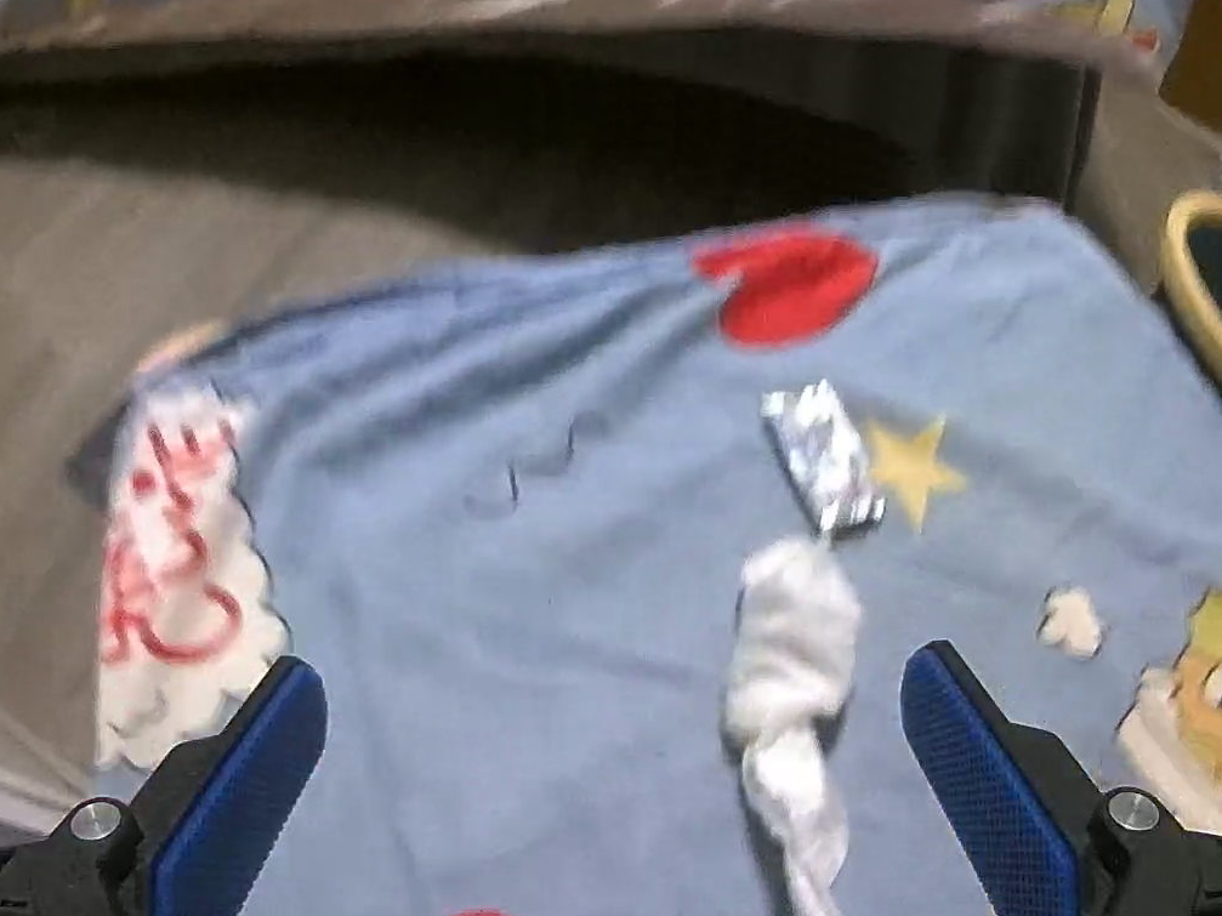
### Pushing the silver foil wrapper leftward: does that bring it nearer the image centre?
yes

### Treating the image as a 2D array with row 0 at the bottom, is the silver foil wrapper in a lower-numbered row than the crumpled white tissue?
no

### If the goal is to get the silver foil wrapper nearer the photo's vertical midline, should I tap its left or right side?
right

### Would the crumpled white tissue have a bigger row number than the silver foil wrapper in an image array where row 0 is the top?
yes

